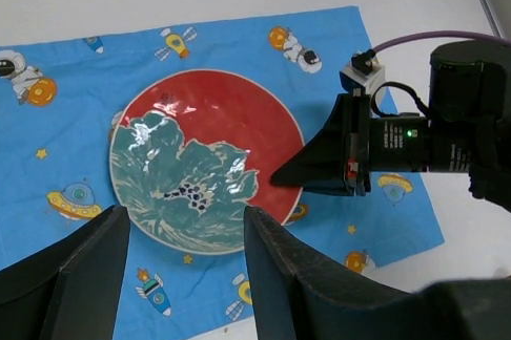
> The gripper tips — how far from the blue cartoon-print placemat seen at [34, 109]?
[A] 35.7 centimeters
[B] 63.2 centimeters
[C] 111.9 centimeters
[A]
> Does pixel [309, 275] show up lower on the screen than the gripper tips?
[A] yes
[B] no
[A]
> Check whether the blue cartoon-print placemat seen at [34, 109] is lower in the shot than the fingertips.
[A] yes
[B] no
[B]
